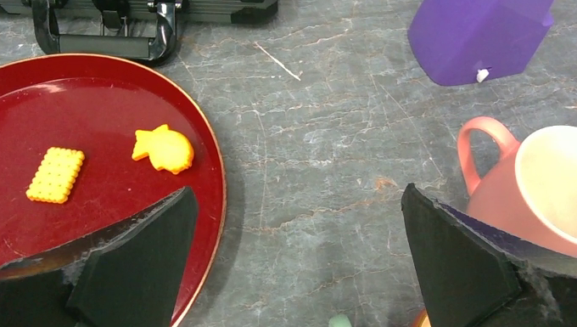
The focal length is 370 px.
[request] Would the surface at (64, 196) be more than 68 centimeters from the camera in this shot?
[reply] No
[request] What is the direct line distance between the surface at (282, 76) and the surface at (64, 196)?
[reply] 22.3 centimeters
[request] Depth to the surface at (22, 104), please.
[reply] 35.5 centimeters
